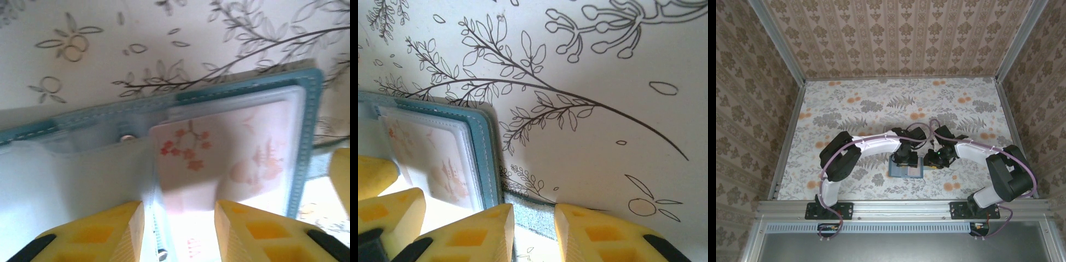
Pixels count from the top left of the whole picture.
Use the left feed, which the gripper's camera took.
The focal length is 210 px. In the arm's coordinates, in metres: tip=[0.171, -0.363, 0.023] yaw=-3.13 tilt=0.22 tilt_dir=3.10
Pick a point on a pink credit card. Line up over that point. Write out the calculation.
Pink credit card: at (219, 158)
Where the gripper would land: (179, 204)
Gap right in the picture ~ 0.017 m
Gap up in the picture ~ 0.023 m
Picture right, in the arm's axes = (cos(yaw), sin(yaw)) = (cos(-3.13), sin(-3.13)) = (-1.000, -0.012)
Picture up, in the arm's axes = (-sin(yaw), cos(yaw)) = (0.012, -1.000)
Move = gap right * picture right + gap up * picture up = 0.017 * (-1.000, -0.012) + 0.023 * (0.012, -1.000) = (-0.017, -0.023) m
Target = tip + move = (0.171, -0.363) + (-0.017, -0.023) = (0.154, -0.386) m
Distance to move = sqrt((-0.017)**2 + (-0.023)**2) = 0.029 m
Already lined up (within 0.02 m)? 0.029 >= 0.02, so no
